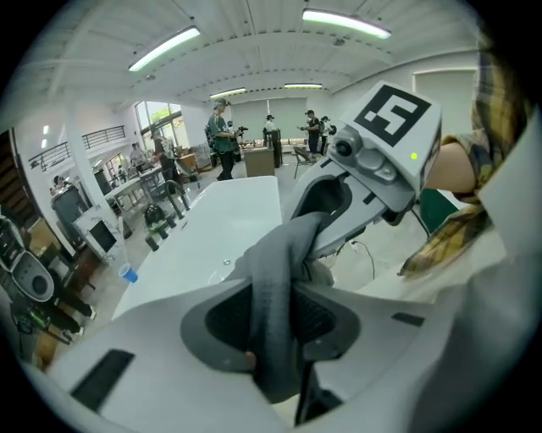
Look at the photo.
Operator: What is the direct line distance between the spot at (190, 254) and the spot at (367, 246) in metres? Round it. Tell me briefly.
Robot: approx 1.6 m
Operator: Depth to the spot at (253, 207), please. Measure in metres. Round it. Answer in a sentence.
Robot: I'd say 1.4 m.
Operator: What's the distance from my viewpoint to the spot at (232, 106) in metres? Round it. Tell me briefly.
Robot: About 4.0 m.
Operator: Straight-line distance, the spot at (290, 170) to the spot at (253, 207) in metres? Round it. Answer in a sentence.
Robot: I get 2.4 m.
